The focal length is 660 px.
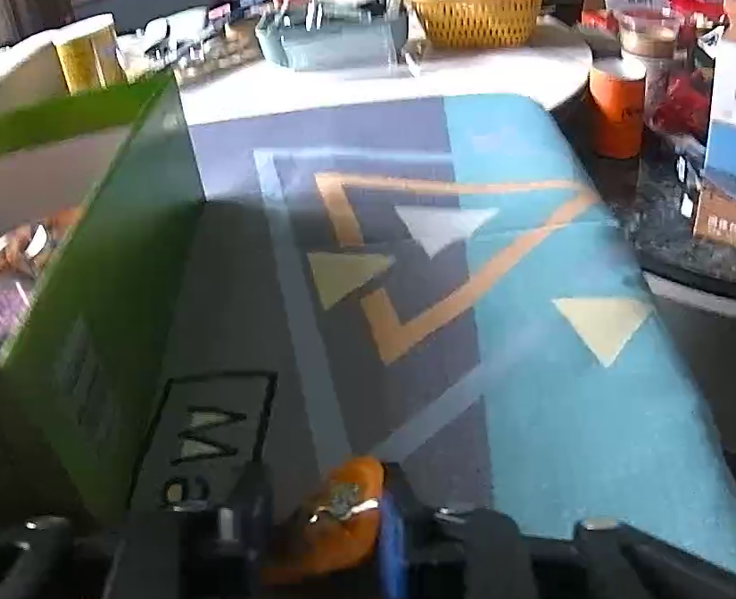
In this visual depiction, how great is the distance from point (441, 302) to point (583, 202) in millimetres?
90

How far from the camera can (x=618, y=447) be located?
6.85 inches

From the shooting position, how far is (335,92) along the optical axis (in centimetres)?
70.8

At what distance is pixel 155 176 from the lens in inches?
9.45

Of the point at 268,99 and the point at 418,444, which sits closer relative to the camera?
the point at 418,444

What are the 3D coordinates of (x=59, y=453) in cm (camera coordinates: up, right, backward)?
(-3.5, -7.1, -13.8)

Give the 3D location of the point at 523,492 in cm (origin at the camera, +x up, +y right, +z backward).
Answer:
(-5.0, 4.1, -16.7)

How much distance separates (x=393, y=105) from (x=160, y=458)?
27.9 centimetres

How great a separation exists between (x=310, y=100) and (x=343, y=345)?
534mm

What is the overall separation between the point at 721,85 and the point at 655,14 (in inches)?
12.70

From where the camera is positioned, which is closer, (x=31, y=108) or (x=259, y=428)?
(x=259, y=428)

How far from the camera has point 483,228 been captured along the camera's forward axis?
0.890 ft

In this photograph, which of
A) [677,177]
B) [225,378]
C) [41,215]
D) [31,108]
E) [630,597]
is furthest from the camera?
[677,177]

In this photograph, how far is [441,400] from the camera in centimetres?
19.8

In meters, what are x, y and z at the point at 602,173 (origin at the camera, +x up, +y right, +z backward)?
(0.139, 0.260, -0.694)

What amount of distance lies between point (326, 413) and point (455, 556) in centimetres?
11.5

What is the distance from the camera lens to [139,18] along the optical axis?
2.065 meters

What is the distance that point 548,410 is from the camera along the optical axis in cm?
18.8

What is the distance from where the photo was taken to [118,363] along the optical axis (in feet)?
0.596

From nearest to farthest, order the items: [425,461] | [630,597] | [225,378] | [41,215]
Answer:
[630,597]
[425,461]
[225,378]
[41,215]

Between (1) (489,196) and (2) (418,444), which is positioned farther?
(1) (489,196)

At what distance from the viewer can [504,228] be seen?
269mm

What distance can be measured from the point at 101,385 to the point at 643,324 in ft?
0.564
